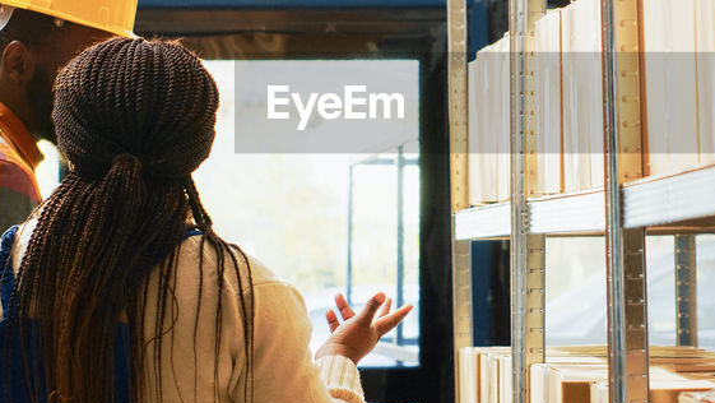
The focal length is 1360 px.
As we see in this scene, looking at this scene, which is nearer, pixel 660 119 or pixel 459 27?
pixel 660 119

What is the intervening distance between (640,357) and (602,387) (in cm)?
17

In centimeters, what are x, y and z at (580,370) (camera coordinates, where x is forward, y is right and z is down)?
(221, 36, 27)

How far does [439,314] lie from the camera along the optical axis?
3.47m

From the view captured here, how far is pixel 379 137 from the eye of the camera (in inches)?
138

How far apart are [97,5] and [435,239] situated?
1273mm

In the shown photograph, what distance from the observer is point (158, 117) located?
66.5 inches

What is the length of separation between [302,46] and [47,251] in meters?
1.87

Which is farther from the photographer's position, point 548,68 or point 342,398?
point 548,68

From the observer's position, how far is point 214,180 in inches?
139

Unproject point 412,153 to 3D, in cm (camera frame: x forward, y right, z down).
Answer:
(350, 14, -12)

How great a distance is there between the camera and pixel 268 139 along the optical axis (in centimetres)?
352

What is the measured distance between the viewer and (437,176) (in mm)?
3481

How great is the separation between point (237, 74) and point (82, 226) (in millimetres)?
1855

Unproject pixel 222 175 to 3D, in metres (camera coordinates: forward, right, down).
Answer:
(3.54, -0.34, -0.07)

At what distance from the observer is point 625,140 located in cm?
182

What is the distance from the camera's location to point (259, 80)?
3506 mm

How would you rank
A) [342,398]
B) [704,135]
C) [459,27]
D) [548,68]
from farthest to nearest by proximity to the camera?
1. [459,27]
2. [548,68]
3. [342,398]
4. [704,135]

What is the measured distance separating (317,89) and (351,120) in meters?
0.12

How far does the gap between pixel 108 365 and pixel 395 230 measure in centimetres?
189

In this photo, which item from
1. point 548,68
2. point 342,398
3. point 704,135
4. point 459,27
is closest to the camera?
point 704,135

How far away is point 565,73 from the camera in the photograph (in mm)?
2174

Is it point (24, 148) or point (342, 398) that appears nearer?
point (342, 398)
